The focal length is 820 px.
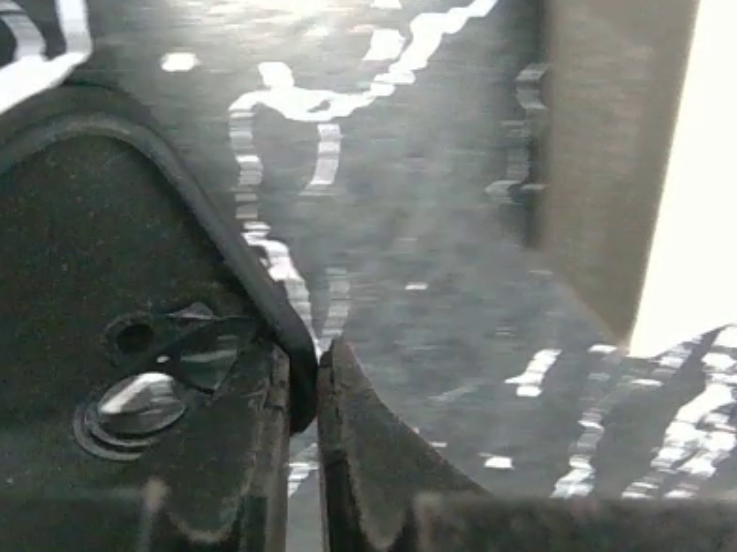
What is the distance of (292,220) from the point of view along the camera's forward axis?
0.450 ft

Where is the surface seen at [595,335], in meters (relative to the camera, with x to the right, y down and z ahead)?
(0.054, 0.014, 0.201)

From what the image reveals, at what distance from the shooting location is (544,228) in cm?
16.2

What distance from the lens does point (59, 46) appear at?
102 mm

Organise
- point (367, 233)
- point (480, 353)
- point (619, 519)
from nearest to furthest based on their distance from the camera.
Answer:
point (619, 519)
point (367, 233)
point (480, 353)

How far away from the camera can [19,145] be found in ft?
0.349

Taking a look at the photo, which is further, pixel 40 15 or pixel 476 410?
pixel 476 410

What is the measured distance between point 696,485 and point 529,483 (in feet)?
0.289

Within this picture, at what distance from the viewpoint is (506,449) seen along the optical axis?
220mm

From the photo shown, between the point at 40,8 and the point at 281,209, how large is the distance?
5.1 cm

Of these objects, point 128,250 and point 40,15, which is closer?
point 40,15

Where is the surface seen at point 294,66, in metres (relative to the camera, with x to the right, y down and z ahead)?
(-0.011, -0.031, 0.118)

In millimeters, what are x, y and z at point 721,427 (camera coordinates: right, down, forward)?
(112, 48, 267)

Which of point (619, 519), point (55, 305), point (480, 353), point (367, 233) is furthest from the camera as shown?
point (480, 353)

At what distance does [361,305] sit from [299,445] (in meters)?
0.038

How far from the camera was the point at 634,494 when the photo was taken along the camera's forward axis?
10.86 inches

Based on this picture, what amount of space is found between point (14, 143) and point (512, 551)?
0.309 ft

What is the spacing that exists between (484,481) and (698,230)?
11.7cm

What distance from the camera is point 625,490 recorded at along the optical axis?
0.270m

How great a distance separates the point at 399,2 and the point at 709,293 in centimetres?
7.3

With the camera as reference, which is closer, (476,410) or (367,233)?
(367,233)

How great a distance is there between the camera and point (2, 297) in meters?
0.121

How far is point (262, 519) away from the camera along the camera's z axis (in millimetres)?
71
